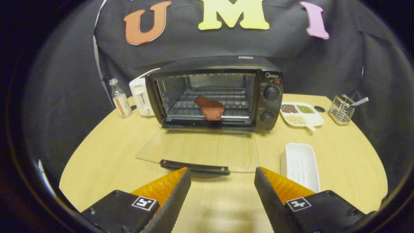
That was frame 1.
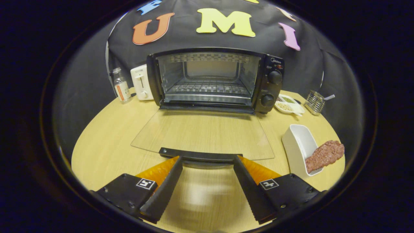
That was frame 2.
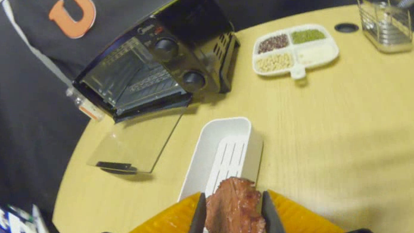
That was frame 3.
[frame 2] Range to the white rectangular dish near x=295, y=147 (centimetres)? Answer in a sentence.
Seen from the camera, the white rectangular dish near x=295, y=147 lies at a depth of 13.7 centimetres.
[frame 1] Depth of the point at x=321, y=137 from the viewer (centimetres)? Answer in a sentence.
The point at x=321, y=137 has a depth from the camera of 29.2 centimetres.
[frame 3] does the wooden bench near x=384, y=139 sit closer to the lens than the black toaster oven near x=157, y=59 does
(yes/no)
yes
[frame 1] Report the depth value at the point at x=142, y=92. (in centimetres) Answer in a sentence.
The depth of the point at x=142, y=92 is 42.0 centimetres.
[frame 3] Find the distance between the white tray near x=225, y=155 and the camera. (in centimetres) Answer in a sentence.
The range from the camera to the white tray near x=225, y=155 is 25.3 centimetres.
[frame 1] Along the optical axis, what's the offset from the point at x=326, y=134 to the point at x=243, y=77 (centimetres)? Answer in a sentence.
The point at x=243, y=77 sits deeper in the scene than the point at x=326, y=134, by 19.1 centimetres.
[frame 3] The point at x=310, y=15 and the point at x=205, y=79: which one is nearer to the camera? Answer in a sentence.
Of the point at x=310, y=15 and the point at x=205, y=79, the one in front from the camera's view is the point at x=205, y=79.
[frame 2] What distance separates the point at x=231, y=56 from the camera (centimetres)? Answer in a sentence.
Seen from the camera, the point at x=231, y=56 lies at a depth of 24.6 centimetres.
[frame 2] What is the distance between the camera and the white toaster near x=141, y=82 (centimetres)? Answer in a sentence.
The image puts the white toaster near x=141, y=82 at a depth of 28.7 centimetres.
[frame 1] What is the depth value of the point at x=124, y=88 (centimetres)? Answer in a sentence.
Measured from the camera, the point at x=124, y=88 is 74.0 centimetres away.
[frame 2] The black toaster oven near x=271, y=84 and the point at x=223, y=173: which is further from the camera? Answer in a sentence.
Of the black toaster oven near x=271, y=84 and the point at x=223, y=173, the one with the larger depth is the black toaster oven near x=271, y=84.
